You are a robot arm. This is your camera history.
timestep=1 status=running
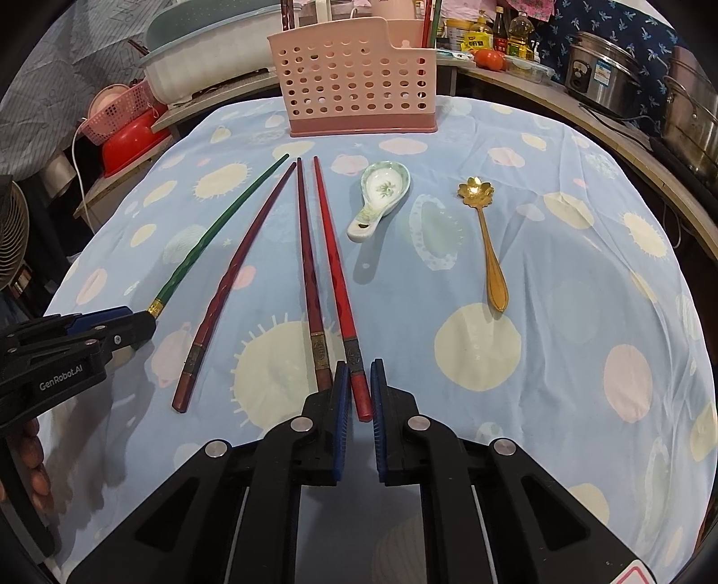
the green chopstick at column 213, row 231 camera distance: 7.9in.
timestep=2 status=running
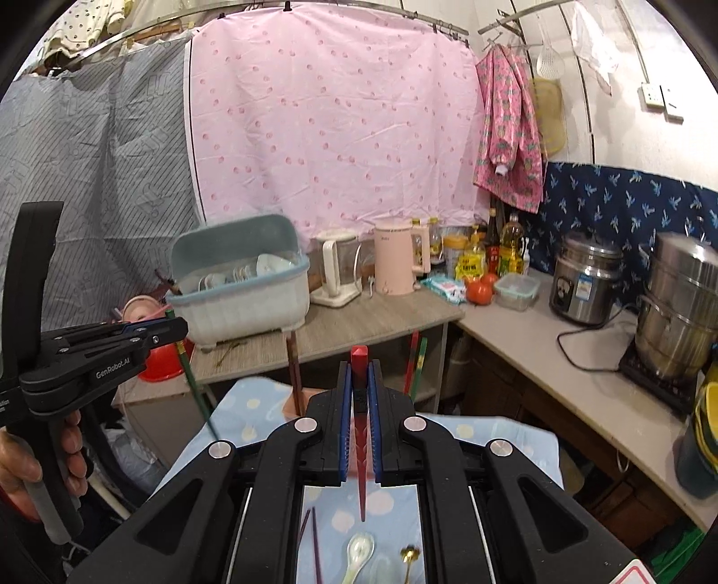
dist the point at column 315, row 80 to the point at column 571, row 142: 41.7in.
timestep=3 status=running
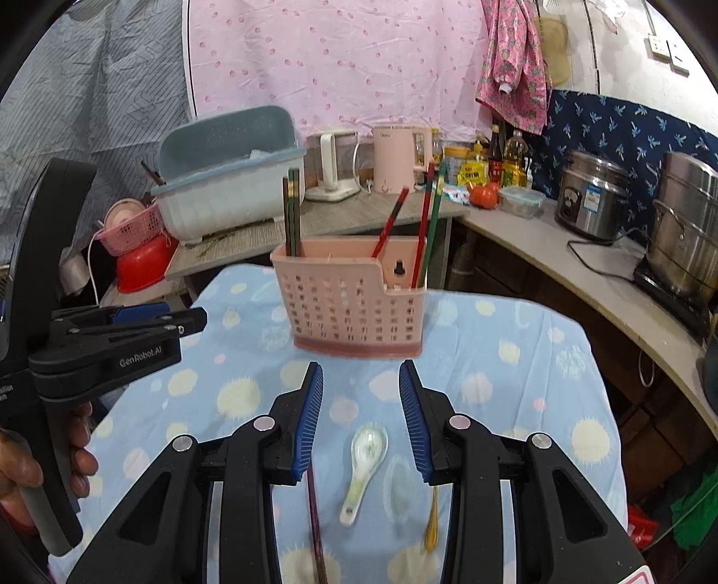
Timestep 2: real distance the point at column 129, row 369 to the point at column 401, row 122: 43.3in.
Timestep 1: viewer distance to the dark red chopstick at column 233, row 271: 6.7in.
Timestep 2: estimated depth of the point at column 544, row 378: 20.9in.
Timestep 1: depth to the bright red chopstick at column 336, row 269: 6.4in.
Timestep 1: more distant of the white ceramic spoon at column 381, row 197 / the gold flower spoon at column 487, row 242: The white ceramic spoon.
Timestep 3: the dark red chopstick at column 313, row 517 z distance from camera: 8.1in.
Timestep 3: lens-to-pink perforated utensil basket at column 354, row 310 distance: 13.2in.
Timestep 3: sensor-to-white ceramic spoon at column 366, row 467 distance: 9.6in.
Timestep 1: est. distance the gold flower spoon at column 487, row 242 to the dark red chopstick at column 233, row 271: 6.6in.
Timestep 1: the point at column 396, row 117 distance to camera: 10.5in.
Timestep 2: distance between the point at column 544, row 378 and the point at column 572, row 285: 13.4in.
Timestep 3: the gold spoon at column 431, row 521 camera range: 7.6in.
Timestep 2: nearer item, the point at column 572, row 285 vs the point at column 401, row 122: The point at column 572, row 285.
